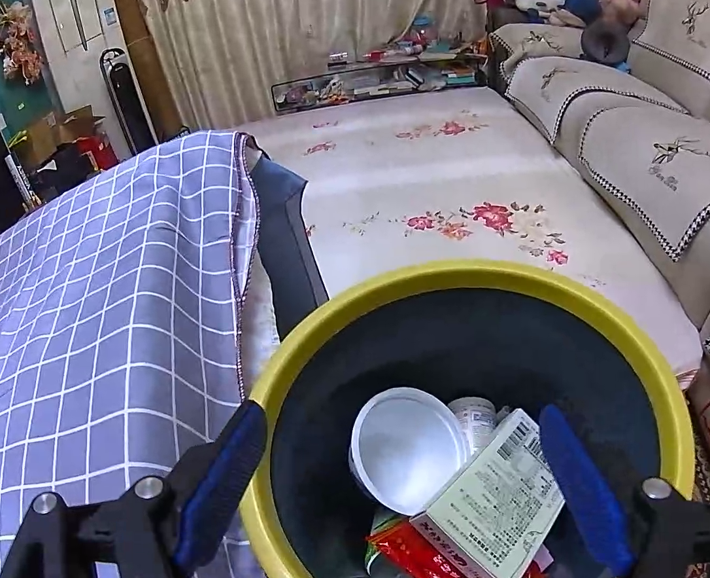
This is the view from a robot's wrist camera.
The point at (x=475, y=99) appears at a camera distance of 72.7 in.
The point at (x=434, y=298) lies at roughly 9.9 in from the camera.
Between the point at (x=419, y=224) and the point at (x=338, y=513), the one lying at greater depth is the point at (x=419, y=224).
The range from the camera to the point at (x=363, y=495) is 10.9 in.
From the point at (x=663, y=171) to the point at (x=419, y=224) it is 26.3 in.
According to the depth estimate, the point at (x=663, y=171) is 27.2 in from the camera.
